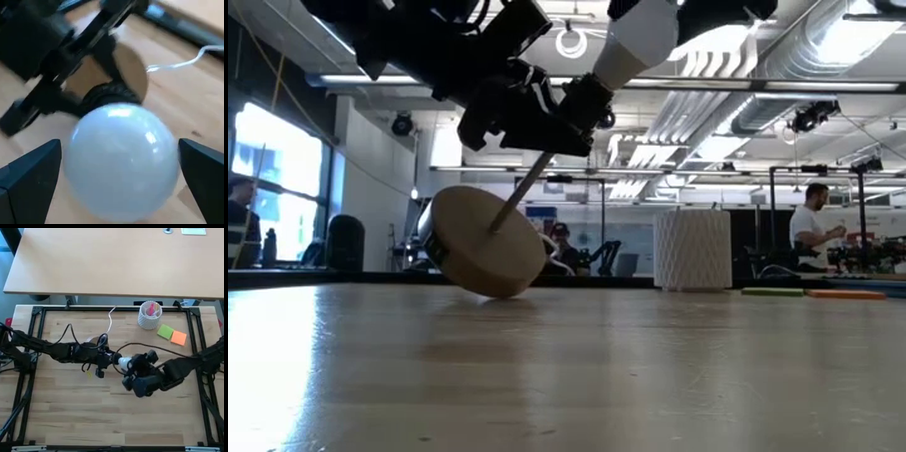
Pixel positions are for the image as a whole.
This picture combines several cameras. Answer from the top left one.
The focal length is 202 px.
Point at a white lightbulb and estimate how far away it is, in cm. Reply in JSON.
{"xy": [121, 162], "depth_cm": 9.1}
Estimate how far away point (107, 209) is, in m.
0.096
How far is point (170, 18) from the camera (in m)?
0.549
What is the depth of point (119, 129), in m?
0.096
